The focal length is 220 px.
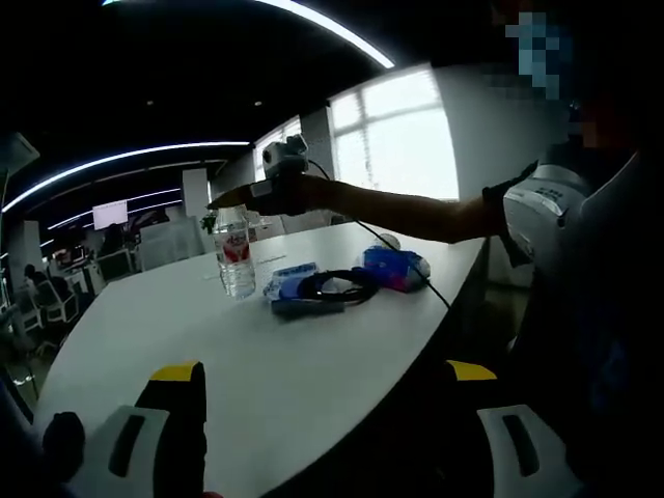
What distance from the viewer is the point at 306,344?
242 mm

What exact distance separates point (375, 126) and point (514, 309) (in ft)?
8.833

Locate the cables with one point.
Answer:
(336, 284)

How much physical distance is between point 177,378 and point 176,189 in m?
6.892

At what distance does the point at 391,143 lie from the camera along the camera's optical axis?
2402 mm

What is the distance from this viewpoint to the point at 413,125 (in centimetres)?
212.1

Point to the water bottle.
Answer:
(236,253)

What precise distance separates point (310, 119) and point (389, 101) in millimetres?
1448

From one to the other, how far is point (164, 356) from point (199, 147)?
5.659 meters

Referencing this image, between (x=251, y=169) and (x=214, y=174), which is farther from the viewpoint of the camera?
(x=214, y=174)

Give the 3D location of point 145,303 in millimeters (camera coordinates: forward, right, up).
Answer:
(396, -463, -108)

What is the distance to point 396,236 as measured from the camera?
90.5cm

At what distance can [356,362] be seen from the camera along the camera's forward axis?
20.2cm

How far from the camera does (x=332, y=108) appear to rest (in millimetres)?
2835

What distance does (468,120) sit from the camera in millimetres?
1636

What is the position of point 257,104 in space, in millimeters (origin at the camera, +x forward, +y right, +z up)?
(2551, -1096, 2343)

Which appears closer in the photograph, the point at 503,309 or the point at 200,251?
the point at 200,251

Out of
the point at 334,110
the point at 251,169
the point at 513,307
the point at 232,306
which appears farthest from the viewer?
the point at 251,169

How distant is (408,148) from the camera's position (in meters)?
2.277
